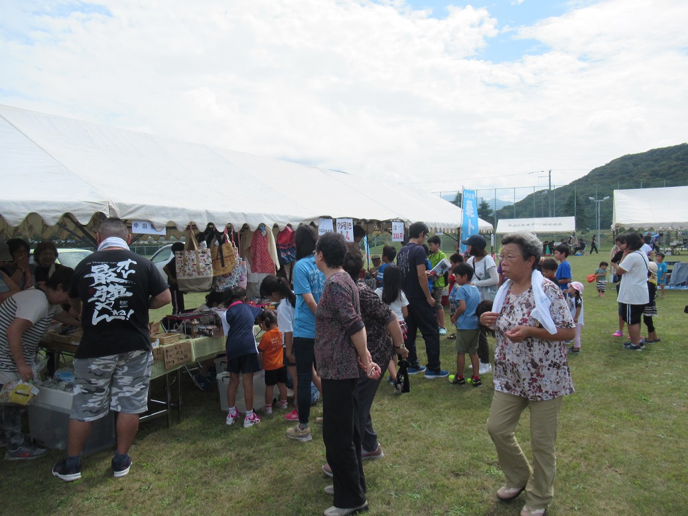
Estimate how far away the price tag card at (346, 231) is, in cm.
723.8
